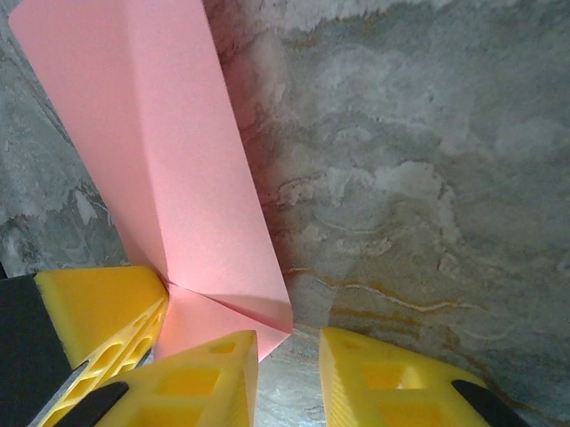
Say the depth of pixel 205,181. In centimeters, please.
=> 10.0cm
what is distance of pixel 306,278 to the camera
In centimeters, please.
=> 9.0cm
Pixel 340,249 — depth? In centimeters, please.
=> 8.0cm
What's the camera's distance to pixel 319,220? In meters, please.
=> 0.082m
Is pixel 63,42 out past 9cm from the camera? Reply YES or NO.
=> YES
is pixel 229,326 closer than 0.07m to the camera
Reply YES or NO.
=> NO
